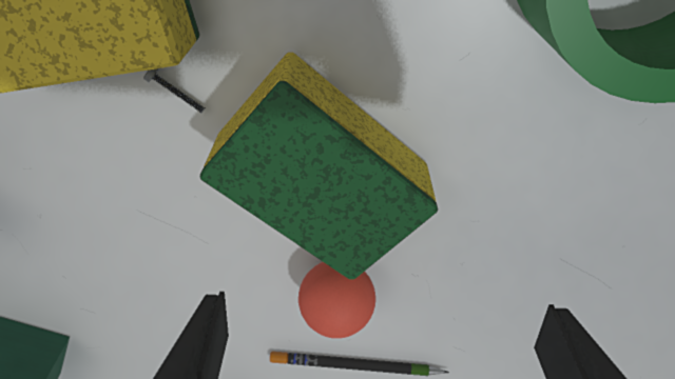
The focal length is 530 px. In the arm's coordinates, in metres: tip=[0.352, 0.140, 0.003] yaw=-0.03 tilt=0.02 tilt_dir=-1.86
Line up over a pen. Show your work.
Pen: at (353, 363)
Where the gripper would land: (372, 164)
Offset right in the picture ≈ 0.003 m
Offset up in the picture ≈ -0.172 m
Picture right, in the arm's axes = (cos(yaw), sin(yaw)) = (cos(-0.03), sin(-0.03)) = (1.000, -0.030)
Picture up, in the arm's axes = (-sin(yaw), cos(yaw)) = (0.030, 1.000)
Move = offset right × picture right + offset up × picture up = 0.003 × (1.000, -0.030) + (-0.172) × (0.030, 1.000) = (-0.002, -0.172) m
Target = tip + move = (0.352, 0.140) + (-0.002, -0.172) = (0.350, -0.032) m
Length of the move = √((-0.002)² + (-0.172)²) = 0.172 m
Lined up to begin with (within 0.02 m)? 0.172 ≥ 0.02, so no
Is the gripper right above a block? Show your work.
Block: at (30, 351)
Where the gripper would land: (372, 164)
Offset right in the picture ≈ -0.196 m
Offset up in the picture ≈ -0.158 m
Picture right, in the arm's axes = (cos(yaw), sin(yaw)) = (cos(-0.03), sin(-0.03)) = (1.000, -0.030)
Picture up, in the arm's axes = (-sin(yaw), cos(yaw)) = (0.030, 1.000)
Move = offset right × picture right + offset up × picture up = -0.196 × (1.000, -0.030) + (-0.158) × (0.030, 1.000) = (-0.201, -0.152) m
Target = tip + move = (0.352, 0.140) + (-0.201, -0.152) = (0.151, -0.012) m
Length of the move = √((-0.201)² + (-0.152)²) = 0.252 m
Lined up (within 0.02 m)? 0.252 ≥ 0.02, so no
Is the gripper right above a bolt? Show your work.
Bolt: at (172, 90)
Where the gripper would land: (372, 164)
Offset right in the picture ≈ -0.092 m
Offset up in the picture ≈ 0.014 m
Picture right, in the arm's axes = (cos(yaw), sin(yaw)) = (cos(-0.03), sin(-0.03)) = (1.000, -0.030)
Picture up, in the arm's axes = (-sin(yaw), cos(yaw)) = (0.030, 1.000)
Move = offset right × picture right + offset up × picture up = -0.092 × (1.000, -0.030) + 0.014 × (0.030, 1.000) = (-0.092, 0.017) m
Target = tip + move = (0.352, 0.140) + (-0.092, 0.017) = (0.260, 0.157) m
Length of the move = √((-0.092)² + 0.017²) = 0.094 m
Lined up (within 0.02 m)? 0.094 ≥ 0.02, so no
